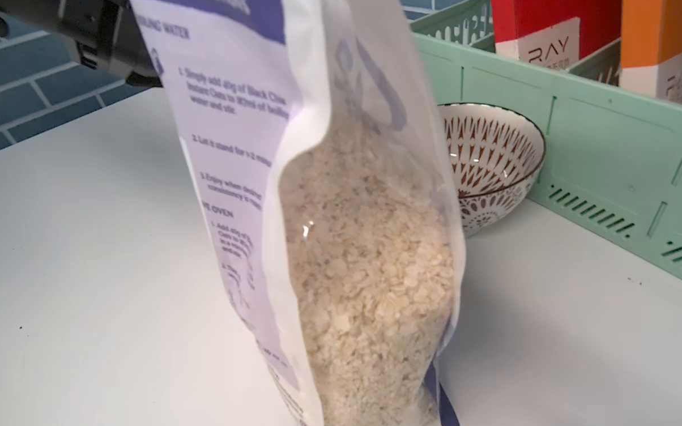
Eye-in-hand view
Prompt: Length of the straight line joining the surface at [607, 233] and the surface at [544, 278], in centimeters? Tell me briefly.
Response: distance from the surface at [607, 233] to the surface at [544, 278] is roughly 6.0 centimeters

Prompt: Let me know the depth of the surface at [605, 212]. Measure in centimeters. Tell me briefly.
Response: The camera sees the surface at [605, 212] at a depth of 24.6 centimeters.

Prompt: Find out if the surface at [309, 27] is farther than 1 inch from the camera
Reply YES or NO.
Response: YES.

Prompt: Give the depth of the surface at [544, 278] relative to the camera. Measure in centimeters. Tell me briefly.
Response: The surface at [544, 278] lies at roughly 23.5 centimeters from the camera.

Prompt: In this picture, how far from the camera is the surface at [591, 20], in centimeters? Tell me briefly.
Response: In camera coordinates, the surface at [591, 20] has a depth of 28.0 centimeters.

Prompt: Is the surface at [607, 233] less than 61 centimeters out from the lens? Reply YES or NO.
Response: YES.

